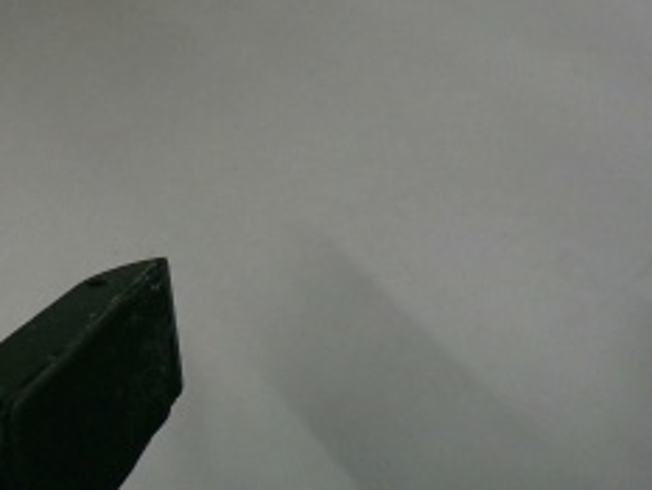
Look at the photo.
Question: What is the distance between the camera and pixel <300, 312>, in cm?
Answer: 12.7

Question: Using depth, how far is pixel <395, 65> from pixel <328, 155>, in cm?
Answer: 3.0

Question: Is pixel <158, 306> or is pixel <328, 155> the farther one from the camera?
Answer: pixel <328, 155>

Question: Which is farther out, pixel <516, 371> or pixel <180, 91>?
Answer: pixel <180, 91>

Question: From this vantage point, how far off is pixel <54, 203>, in cm?
Answer: 15.6

Question: How far is pixel <395, 65> from where the picture was taken, in cm?
Answer: 15.2

